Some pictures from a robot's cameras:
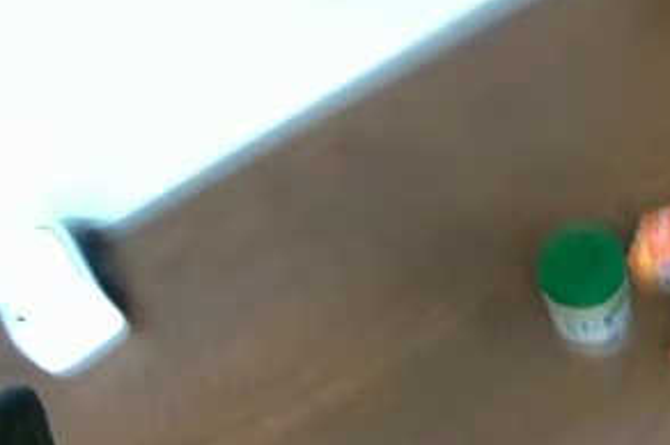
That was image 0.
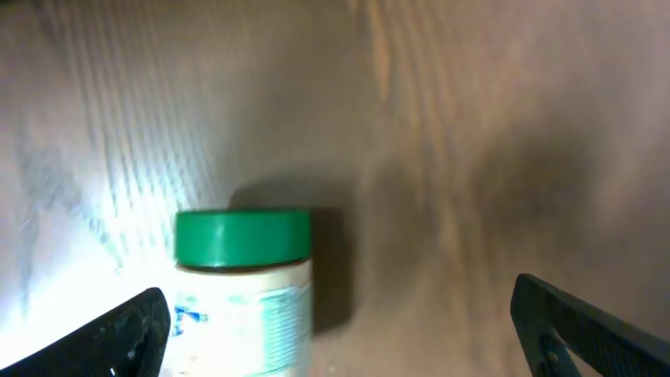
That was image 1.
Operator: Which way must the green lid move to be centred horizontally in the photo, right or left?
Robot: right
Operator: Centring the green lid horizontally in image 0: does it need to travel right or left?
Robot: left
